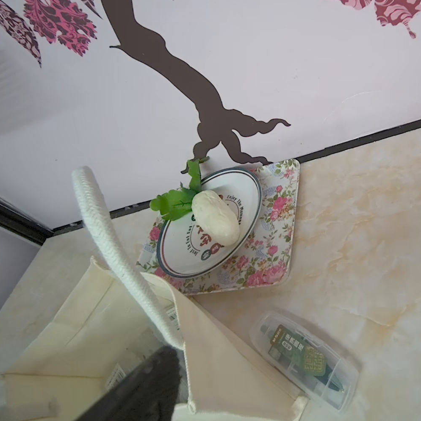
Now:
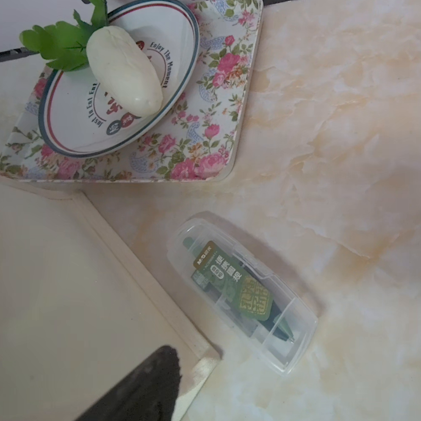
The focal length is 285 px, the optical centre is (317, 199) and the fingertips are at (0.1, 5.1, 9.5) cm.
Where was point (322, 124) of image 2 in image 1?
[346, 237]
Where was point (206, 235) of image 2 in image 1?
[276, 321]
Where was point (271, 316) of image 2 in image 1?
[326, 373]
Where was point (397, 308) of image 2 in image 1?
[411, 359]
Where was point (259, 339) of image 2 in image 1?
[318, 393]
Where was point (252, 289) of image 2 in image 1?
[311, 355]
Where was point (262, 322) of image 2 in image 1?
[320, 378]
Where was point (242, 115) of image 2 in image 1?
[292, 237]
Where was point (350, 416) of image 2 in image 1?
out of view
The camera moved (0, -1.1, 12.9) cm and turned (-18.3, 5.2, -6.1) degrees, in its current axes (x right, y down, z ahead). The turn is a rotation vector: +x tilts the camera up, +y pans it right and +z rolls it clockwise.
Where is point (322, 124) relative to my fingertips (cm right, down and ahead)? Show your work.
Match in image 1: (346, 237)
Lens distortion: small, but non-square pixels can throw off triangulation
Depth: about 25.7 cm
Right of the camera: about 0.4 cm
Down from the camera: about -6.3 cm
From the fingertips = (right, down, depth) - fingertips = (0.4, -6.3, 25.7) - (0.1, 5.1, 9.5) = (0.3, -11.4, 16.2) cm
Between the fingers? no
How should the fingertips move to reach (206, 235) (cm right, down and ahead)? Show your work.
Match in image 1: (276, 321)
Lens distortion: small
With the camera's turn undone = (276, 321) rotated by (18.3, -5.2, 6.1) degrees = (246, 219)
Shift in x = 246 - 206 = 40 px
Pixels from centre = 246 - 317 = -71 px
Depth = (focal length * move right - pixels from centre * move ahead) / shift = (285 * 0 - (-71) * 12.9) / 40 = (0 - (-915.9)) / 40 = 915.9 / 40 = 22.9 cm
Right of the camera: about -8.9 cm
Down from the camera: about 2.7 cm
From the fingertips = (right, down, depth) - fingertips = (-8.9, 2.7, 22.9) - (0.1, 5.1, 9.5) = (-9.0, -2.4, 13.4) cm
Between the fingers? no
